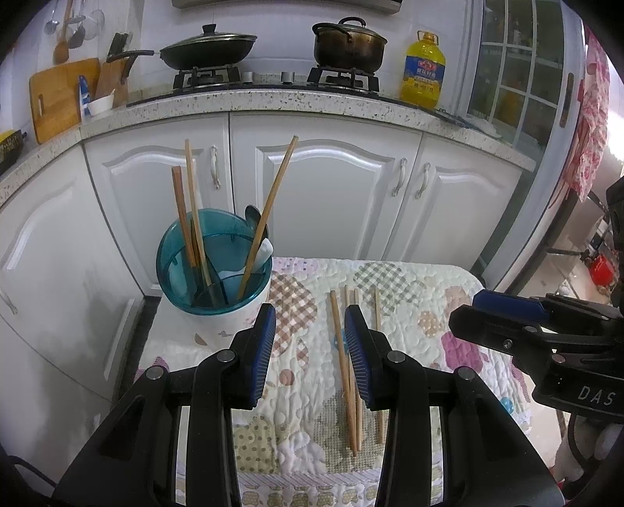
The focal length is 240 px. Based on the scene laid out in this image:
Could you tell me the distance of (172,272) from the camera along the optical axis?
0.743ft

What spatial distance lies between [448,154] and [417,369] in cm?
61.6

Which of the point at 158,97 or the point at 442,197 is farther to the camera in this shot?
the point at 442,197

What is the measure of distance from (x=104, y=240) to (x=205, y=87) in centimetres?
55.1

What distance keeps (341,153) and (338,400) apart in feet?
1.575

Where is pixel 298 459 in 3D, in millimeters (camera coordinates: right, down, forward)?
(-10, 215, 185)

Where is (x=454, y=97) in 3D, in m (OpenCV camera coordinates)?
(0.707, -0.763, 0.817)

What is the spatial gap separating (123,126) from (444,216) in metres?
0.900

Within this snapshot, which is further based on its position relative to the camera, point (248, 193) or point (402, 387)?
point (248, 193)

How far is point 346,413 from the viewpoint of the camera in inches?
8.96

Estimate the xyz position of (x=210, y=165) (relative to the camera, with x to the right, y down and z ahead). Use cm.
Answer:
(-22.8, -20.8, 49.6)

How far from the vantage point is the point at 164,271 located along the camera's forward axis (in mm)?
208

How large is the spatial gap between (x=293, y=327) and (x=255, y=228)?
14.9 cm

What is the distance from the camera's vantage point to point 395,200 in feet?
1.961

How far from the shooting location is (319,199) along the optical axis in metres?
0.586

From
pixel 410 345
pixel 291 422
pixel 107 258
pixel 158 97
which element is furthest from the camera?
pixel 107 258

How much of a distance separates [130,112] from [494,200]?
3.432 ft

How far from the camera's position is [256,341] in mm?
89

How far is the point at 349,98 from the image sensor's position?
39.7cm

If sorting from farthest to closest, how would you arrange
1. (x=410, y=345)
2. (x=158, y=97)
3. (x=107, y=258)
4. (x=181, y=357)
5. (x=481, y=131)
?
(x=107, y=258), (x=481, y=131), (x=158, y=97), (x=410, y=345), (x=181, y=357)

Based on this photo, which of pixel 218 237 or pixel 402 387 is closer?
pixel 402 387

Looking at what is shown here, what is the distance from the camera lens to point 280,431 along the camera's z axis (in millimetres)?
206

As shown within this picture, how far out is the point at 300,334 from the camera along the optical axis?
30.6 cm
